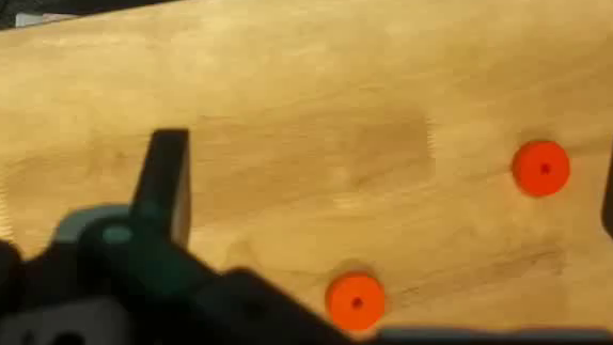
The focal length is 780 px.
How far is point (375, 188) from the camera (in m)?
0.499
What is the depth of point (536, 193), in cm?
51.0
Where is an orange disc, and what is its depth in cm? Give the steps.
Location: (539, 158)
Opposite edges: (512, 169), (569, 169)
Size in pixels = 569 - 512 = 57 px
Physical size ≈ 3.8 cm
Depth = focal length * physical size / size in pixels = 780 * 3.8 / 57 = 52.0 cm
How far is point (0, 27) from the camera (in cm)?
123.7
